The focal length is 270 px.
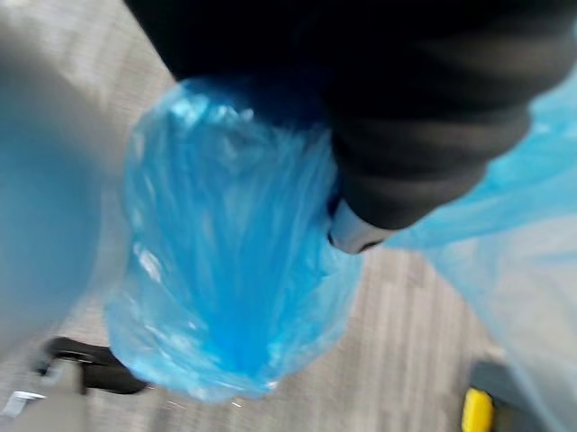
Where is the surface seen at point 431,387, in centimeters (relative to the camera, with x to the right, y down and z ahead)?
(39.3, 48.1, 80.4)

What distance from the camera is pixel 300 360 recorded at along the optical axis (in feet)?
0.433

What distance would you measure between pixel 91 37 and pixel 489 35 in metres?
0.729

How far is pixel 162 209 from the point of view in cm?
9.7

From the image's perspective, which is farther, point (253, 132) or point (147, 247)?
point (147, 247)

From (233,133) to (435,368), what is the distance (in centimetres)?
96.6

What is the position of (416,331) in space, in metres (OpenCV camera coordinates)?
(0.350, 0.316, 0.802)

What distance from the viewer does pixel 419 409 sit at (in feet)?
2.568

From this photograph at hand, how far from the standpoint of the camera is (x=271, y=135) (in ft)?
0.269

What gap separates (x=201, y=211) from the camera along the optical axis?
9.5 centimetres

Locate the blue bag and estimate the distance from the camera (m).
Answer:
(225, 270), 0.104 m

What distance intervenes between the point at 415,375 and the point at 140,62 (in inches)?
40.69

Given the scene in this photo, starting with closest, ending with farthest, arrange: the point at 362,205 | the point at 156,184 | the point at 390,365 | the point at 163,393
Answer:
the point at 362,205 < the point at 156,184 < the point at 163,393 < the point at 390,365

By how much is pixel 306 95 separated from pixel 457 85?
0.151ft

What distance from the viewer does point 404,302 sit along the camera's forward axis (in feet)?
2.605

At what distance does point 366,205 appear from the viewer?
7.0 centimetres

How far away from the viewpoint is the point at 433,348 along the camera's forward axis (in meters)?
0.820

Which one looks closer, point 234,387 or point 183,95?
point 183,95
